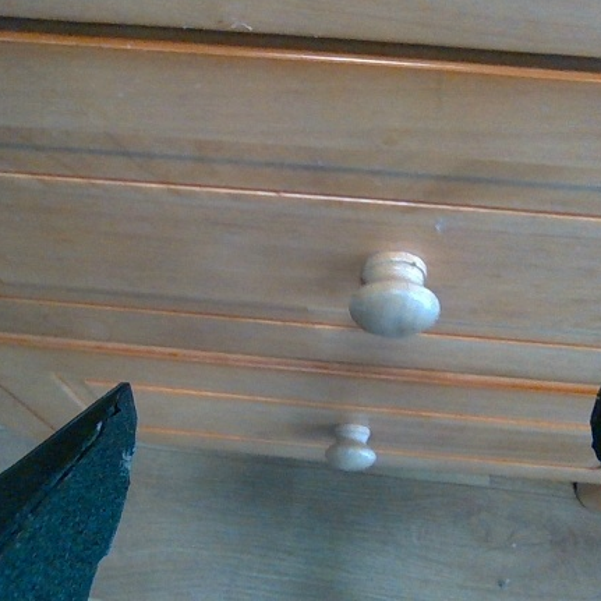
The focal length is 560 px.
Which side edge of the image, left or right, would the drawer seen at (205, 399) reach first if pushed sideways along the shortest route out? left
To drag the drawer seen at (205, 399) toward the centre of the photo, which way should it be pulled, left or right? right
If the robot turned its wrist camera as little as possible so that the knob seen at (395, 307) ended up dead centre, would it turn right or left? right
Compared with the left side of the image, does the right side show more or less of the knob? more
